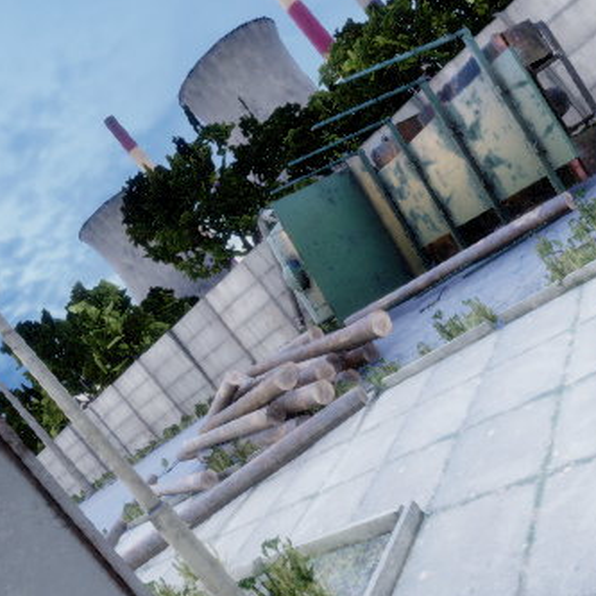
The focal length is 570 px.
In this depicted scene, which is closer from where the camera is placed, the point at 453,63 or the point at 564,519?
the point at 564,519

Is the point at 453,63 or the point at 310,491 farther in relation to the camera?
the point at 453,63

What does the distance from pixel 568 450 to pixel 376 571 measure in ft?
4.78

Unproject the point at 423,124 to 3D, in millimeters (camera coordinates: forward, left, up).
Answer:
(11661, -2591, 3584)

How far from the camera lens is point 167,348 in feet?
82.8

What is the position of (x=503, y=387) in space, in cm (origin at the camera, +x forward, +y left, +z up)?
(513, -186, -80)

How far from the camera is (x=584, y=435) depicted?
3.63 metres

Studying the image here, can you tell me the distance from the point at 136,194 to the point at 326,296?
13.6m

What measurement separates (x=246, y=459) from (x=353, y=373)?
2480 millimetres

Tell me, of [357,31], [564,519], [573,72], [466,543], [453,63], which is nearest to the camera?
[564,519]

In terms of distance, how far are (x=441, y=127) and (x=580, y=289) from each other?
579 centimetres

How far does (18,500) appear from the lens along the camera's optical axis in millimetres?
918

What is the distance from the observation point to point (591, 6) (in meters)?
12.8

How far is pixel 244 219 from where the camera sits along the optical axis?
918 inches

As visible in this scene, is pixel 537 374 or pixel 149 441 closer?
pixel 537 374

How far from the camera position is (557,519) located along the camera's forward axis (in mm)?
3155

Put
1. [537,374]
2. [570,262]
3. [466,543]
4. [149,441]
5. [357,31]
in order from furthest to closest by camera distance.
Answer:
[149,441], [357,31], [570,262], [537,374], [466,543]

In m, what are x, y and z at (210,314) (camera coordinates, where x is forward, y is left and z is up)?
(23.26, 3.52, -0.62)

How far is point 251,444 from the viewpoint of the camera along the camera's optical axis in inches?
391

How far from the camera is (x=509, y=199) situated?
34.4 ft

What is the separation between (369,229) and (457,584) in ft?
36.3

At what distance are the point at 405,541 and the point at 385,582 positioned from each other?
0.36 meters

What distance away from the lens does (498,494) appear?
12.4ft
